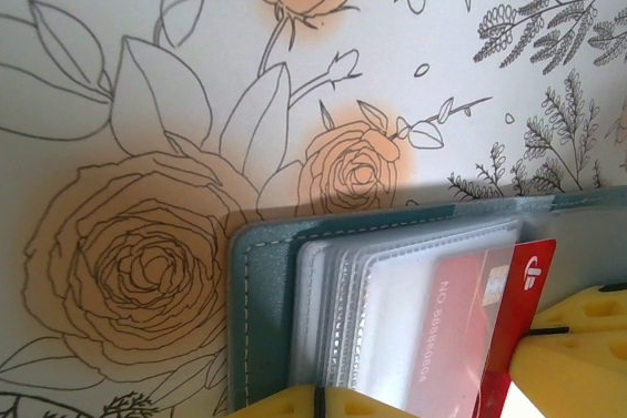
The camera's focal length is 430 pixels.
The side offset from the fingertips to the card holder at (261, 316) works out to 1.2cm left.
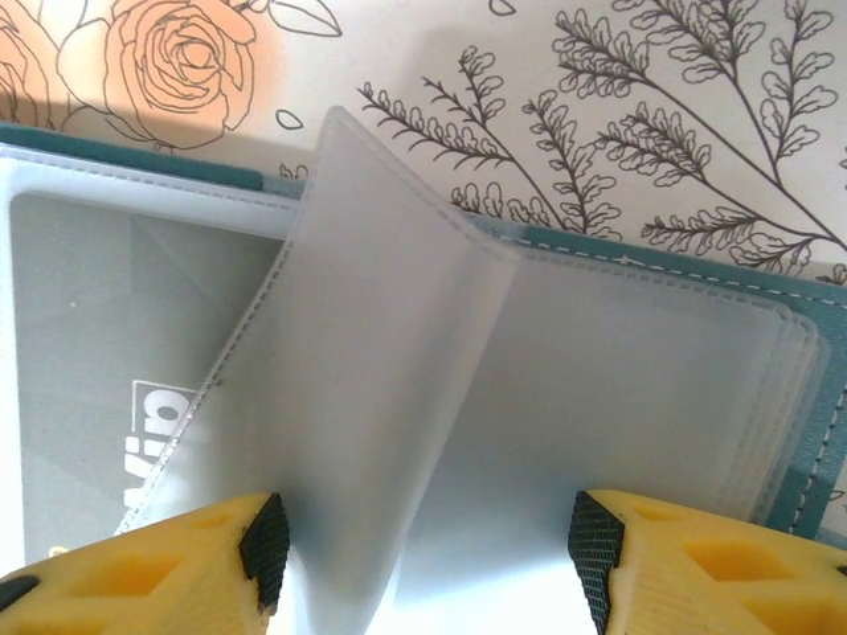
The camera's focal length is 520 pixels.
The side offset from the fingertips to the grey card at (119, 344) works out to 5.4cm left.
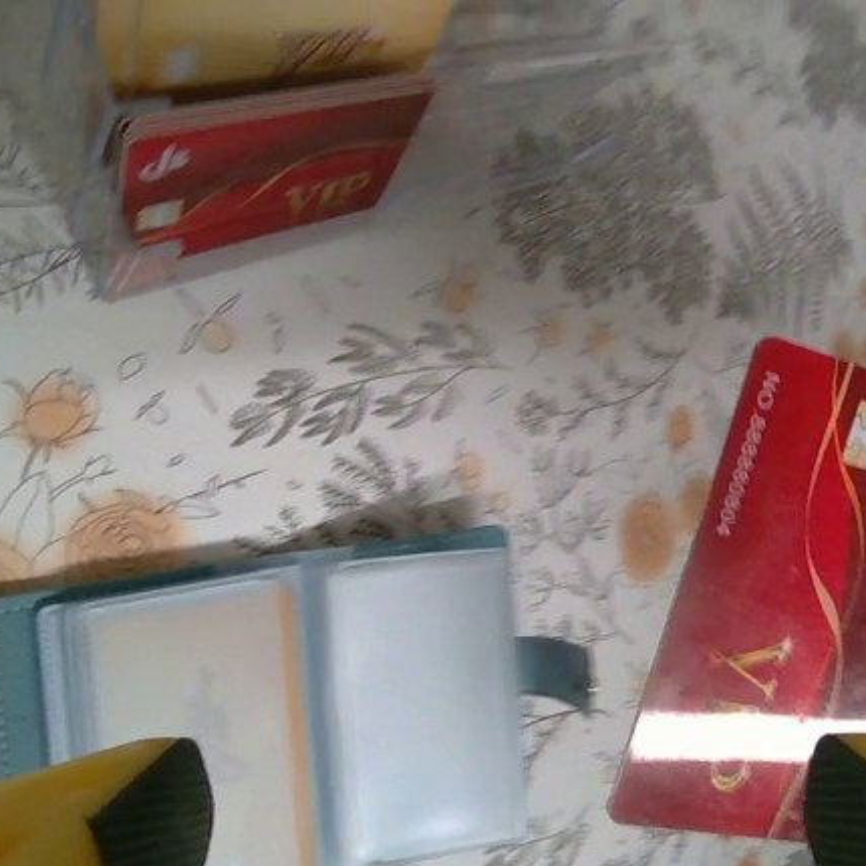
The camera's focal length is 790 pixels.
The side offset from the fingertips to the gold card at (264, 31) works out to 5.3cm left.
